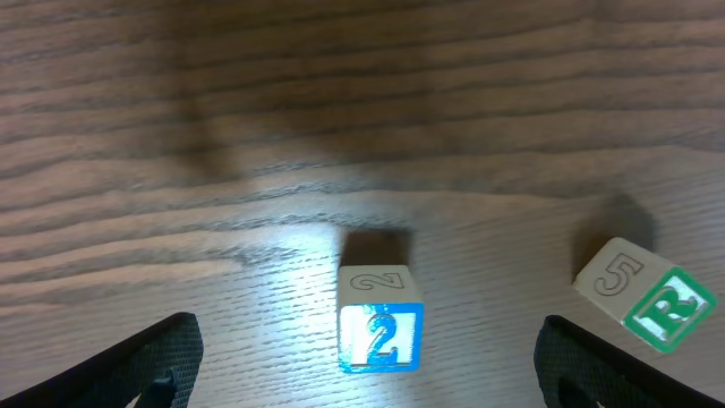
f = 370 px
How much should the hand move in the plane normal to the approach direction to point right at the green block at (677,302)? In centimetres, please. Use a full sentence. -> The sideways and vertical offset from the gripper's axis to the green block at (677,302) is 12.0 centimetres to the right and 2.2 centimetres down.
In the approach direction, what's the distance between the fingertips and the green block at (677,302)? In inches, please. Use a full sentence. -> The forward offset of the green block at (677,302) from the gripper's fingertips along the tool axis is 1.5 inches.
